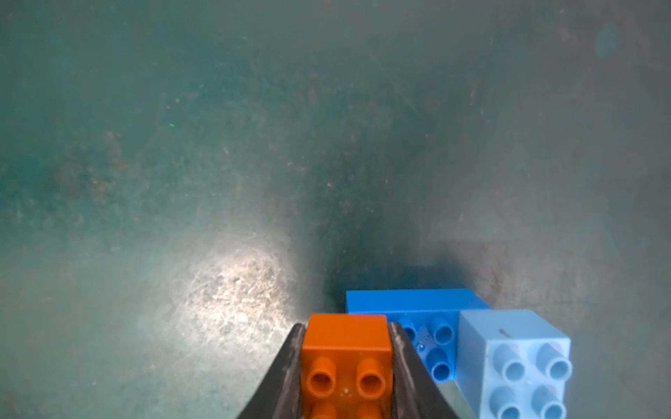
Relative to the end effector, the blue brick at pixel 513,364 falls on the right.
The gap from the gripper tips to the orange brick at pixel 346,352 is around 25 mm.
